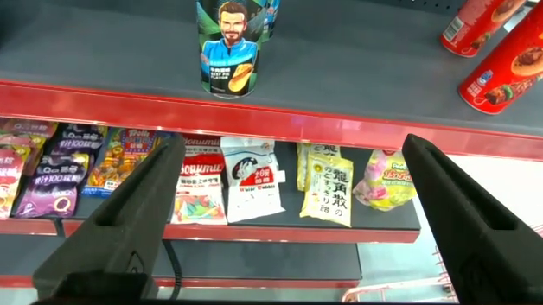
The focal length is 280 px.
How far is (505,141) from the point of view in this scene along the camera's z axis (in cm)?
39.3

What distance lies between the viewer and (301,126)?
1.129ft

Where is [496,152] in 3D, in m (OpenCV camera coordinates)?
(0.317, 0.000, 0.404)

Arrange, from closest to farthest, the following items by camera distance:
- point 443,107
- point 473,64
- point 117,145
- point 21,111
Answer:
1. point 21,111
2. point 443,107
3. point 473,64
4. point 117,145

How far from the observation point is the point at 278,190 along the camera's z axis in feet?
2.38

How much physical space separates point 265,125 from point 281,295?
88.6 centimetres

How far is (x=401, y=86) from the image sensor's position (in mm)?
396

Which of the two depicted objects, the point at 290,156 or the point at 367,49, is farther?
the point at 290,156

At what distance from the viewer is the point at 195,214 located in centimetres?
65.1

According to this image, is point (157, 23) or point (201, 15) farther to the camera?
point (157, 23)

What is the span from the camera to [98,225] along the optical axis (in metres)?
0.08

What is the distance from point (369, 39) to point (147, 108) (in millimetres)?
350

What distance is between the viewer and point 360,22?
48.3 cm

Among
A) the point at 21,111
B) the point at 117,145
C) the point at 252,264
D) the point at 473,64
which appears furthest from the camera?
the point at 252,264

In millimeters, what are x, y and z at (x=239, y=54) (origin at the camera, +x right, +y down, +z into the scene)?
(-30, -94, 275)

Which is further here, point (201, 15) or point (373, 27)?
point (373, 27)

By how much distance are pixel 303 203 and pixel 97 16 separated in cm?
54.6

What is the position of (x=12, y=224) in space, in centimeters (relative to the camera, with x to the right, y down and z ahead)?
(-54.9, 15.2, 60.7)

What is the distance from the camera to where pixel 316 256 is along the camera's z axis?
1039 mm

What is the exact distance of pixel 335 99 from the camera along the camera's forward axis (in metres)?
0.35

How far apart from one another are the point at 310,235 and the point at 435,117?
43.3cm

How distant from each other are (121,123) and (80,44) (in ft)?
0.38

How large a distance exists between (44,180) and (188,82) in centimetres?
53.2
